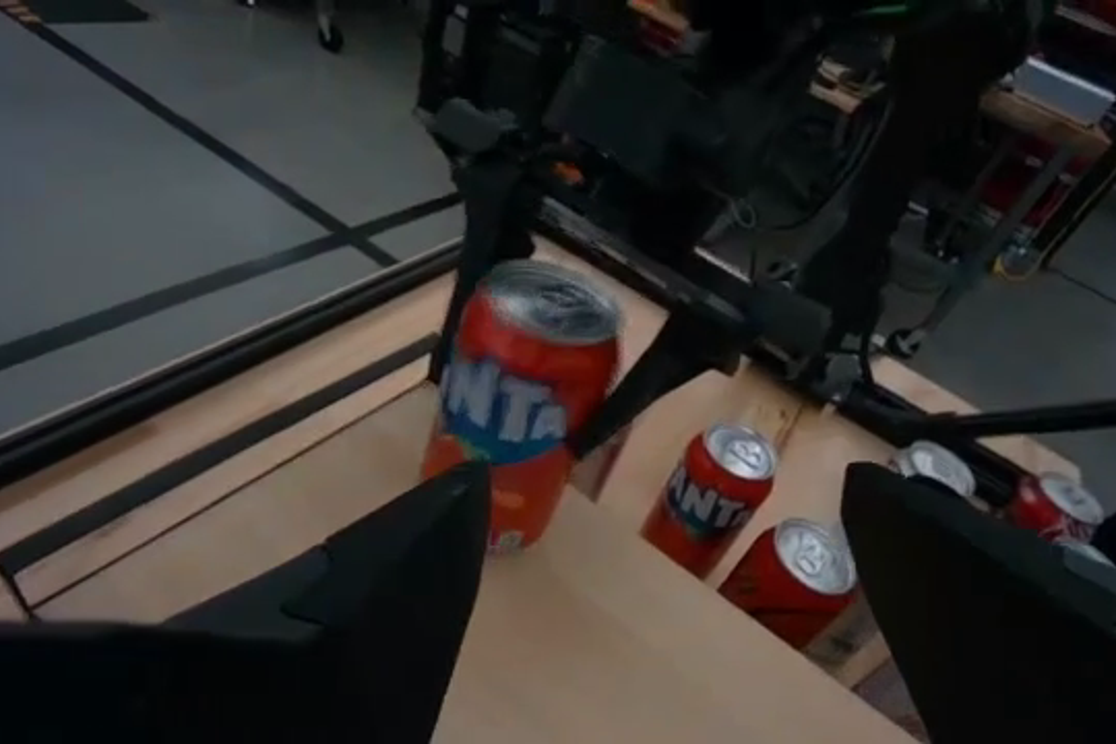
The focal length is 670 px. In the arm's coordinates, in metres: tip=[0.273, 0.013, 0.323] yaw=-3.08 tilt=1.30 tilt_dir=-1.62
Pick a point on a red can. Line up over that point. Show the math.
Red can: at (509, 447)
Going straight down, the gripper lands: below the picture
Gap right in the picture ≈ -0.014 m
Gap up in the picture ≈ 0.107 m
Picture right, in the arm's axes = (cos(yaw), sin(yaw)) = (cos(-3.08), sin(-3.08)) = (-0.998, -0.062)
Picture up, in the arm's axes = (-sin(yaw), cos(yaw)) = (0.062, -0.998)
Move = gap right * picture right + gap up * picture up = -0.014 * (-0.998, -0.062) + 0.107 * (0.062, -0.998) = (0.021, -0.106) m
Goal = tip + move = (0.273, 0.013) + (0.021, -0.106) = (0.294, -0.093) m
Length of the move = sqrt(0.021^2 + (-0.106)^2) = 0.108 m
Lined up already (within 0.02 m)? 0.108 >= 0.02, so no
